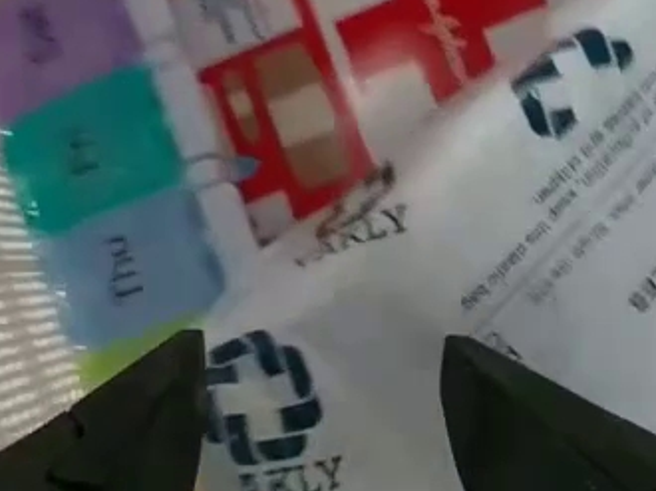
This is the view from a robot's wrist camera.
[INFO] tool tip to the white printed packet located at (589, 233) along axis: 15 mm
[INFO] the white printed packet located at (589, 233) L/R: right
